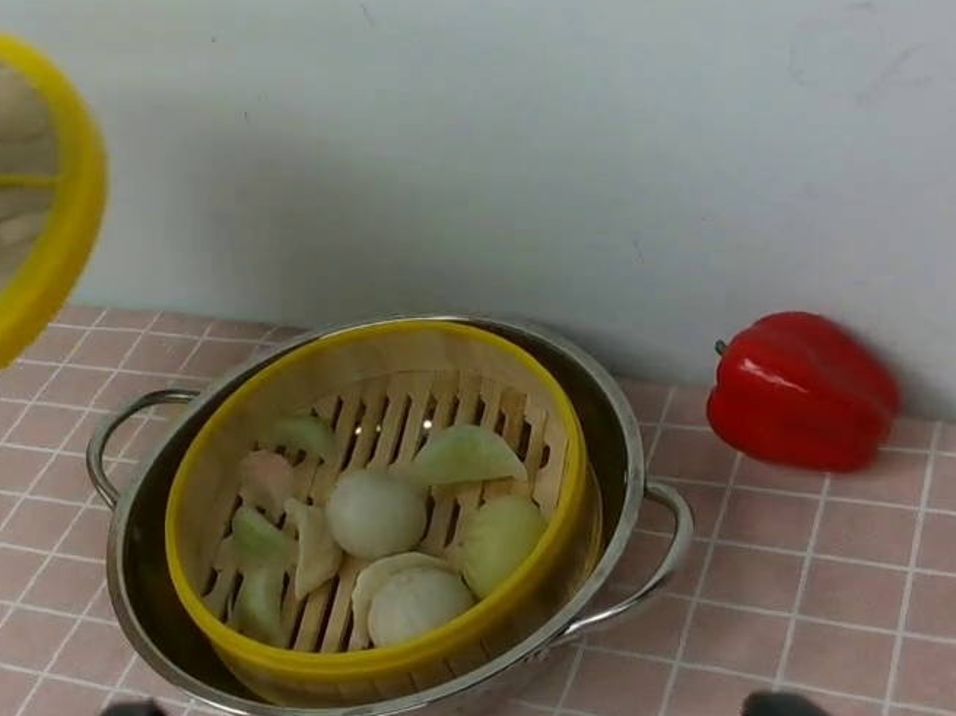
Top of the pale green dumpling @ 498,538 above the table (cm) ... 7.6
